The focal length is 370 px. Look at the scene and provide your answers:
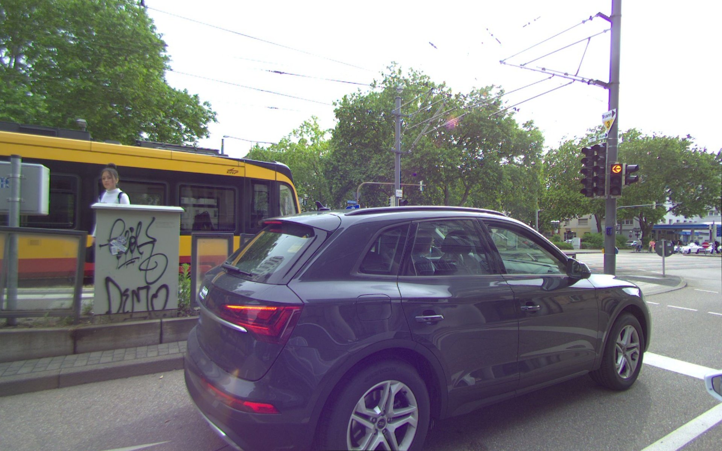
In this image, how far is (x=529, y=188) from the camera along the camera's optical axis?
43413 millimetres

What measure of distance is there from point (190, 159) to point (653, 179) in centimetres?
7039

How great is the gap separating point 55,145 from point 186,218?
3.08m

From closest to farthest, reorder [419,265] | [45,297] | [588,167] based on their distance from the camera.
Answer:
1. [419,265]
2. [45,297]
3. [588,167]

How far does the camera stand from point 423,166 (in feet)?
120

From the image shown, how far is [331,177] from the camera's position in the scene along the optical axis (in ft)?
147

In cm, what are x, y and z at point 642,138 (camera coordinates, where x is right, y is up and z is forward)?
(4864, 1500, 6466)

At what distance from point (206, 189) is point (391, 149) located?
913 cm

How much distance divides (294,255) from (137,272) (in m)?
2.97

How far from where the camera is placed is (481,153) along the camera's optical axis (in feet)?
121

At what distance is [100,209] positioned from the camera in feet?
13.0

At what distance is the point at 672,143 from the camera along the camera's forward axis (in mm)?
61169

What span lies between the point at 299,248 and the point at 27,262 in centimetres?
903

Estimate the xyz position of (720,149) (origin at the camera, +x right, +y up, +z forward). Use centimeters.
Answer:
(5889, 1249, 6113)

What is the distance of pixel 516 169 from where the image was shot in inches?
1568

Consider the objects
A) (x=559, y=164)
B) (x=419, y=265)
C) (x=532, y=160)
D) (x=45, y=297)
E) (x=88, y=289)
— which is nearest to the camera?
(x=419, y=265)

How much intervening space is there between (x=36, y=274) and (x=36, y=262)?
0.91 feet

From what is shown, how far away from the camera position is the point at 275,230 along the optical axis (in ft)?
8.30

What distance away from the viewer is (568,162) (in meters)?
71.4

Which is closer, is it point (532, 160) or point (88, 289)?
point (88, 289)

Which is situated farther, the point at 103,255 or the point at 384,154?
the point at 384,154

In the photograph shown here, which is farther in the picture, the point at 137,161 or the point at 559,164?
the point at 559,164

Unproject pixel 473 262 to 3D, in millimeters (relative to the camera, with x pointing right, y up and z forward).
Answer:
(854, -259, 2884)
